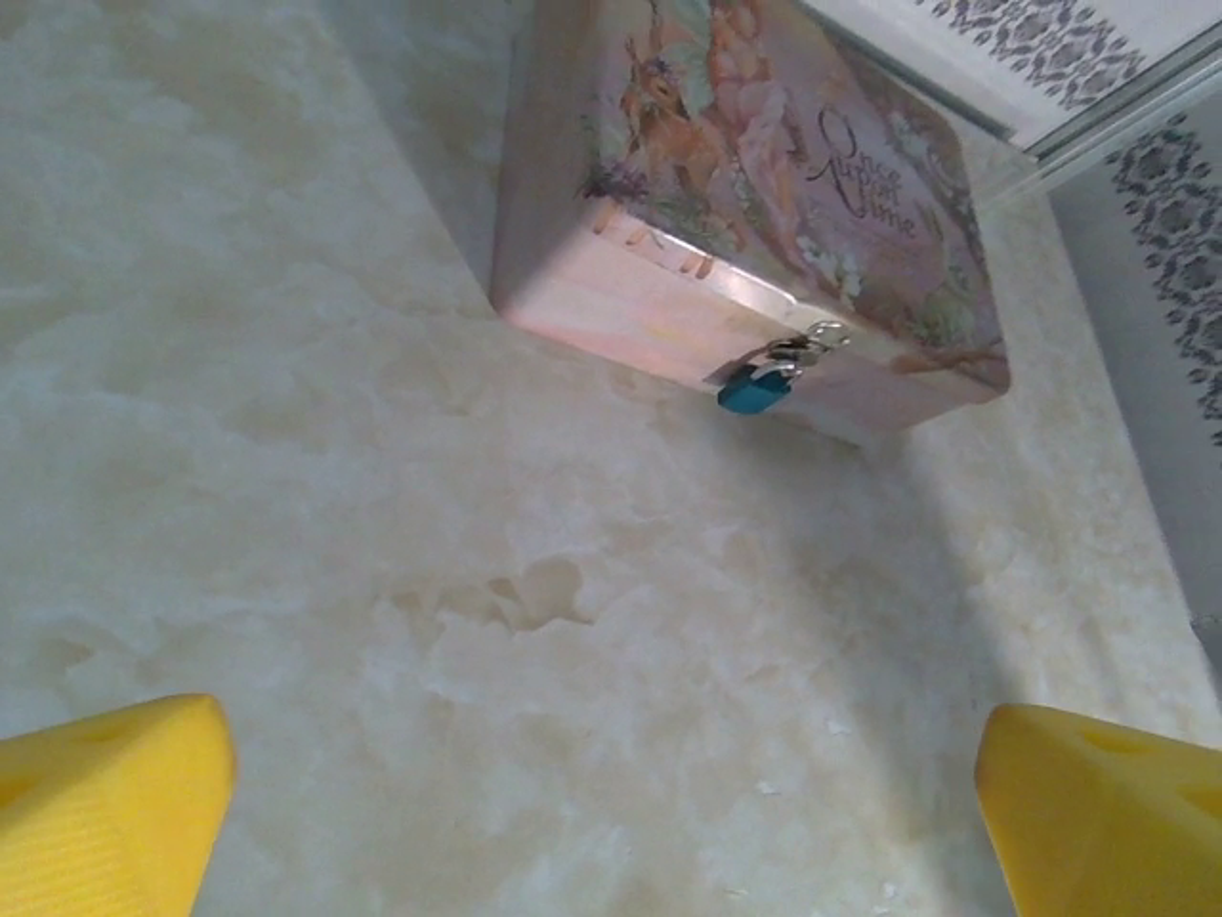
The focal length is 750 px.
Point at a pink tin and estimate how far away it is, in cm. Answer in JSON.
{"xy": [722, 182], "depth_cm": 28.6}
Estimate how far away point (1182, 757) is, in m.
0.076
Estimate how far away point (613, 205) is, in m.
0.249
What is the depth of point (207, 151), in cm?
26.8
